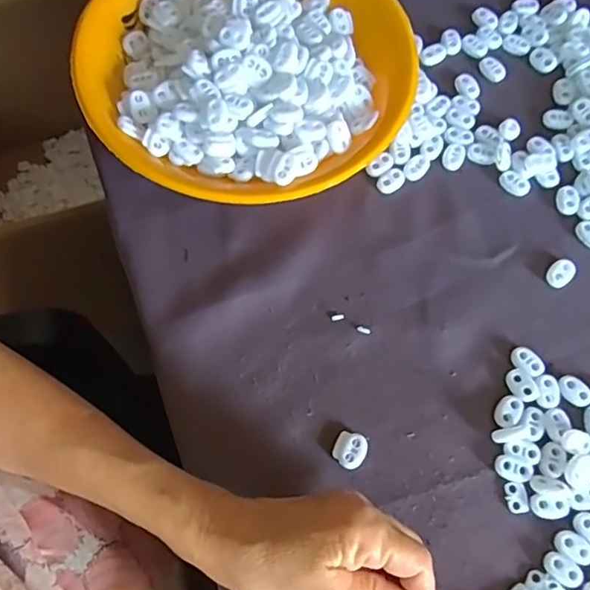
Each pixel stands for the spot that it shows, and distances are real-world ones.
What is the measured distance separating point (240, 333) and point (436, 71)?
280mm

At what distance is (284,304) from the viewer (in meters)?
0.39

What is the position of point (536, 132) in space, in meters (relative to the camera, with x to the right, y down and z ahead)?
(0.185, -0.123, 0.462)

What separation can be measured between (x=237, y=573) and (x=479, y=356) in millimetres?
219

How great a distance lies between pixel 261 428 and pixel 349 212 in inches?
6.74

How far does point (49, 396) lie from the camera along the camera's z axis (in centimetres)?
29.2

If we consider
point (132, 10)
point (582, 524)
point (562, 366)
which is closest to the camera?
point (582, 524)

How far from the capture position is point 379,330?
0.39 metres

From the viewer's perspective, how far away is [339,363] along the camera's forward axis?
0.38m

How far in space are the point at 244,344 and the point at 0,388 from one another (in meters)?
0.15

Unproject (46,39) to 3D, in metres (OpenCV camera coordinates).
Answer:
(-0.369, -0.375, 0.837)

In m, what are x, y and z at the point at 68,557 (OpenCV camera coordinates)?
(-0.123, 0.143, 0.285)

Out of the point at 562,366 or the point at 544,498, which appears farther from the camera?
the point at 562,366

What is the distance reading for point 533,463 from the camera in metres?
0.35

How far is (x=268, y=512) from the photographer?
10.79 inches

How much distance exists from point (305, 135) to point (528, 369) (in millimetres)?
218

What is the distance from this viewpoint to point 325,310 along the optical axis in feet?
1.27

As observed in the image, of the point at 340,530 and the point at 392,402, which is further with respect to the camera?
the point at 392,402

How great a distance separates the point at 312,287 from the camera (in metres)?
0.39

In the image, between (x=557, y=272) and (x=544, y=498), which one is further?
(x=557, y=272)

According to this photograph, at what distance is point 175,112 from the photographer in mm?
395

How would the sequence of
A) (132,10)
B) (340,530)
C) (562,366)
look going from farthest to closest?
(132,10) → (562,366) → (340,530)

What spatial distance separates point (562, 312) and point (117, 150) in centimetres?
32.6
